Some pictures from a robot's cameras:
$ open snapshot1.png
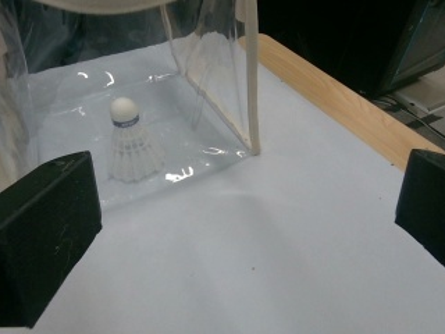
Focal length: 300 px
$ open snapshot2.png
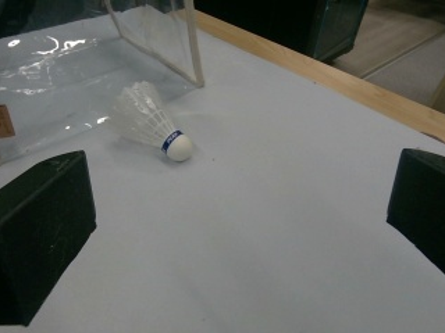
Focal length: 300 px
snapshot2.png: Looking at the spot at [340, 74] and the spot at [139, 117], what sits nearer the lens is the spot at [139, 117].
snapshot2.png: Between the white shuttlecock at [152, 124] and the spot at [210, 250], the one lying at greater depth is the white shuttlecock at [152, 124].
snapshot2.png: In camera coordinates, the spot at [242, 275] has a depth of 21.2 centimetres.
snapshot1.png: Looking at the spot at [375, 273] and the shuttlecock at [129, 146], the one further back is the shuttlecock at [129, 146].
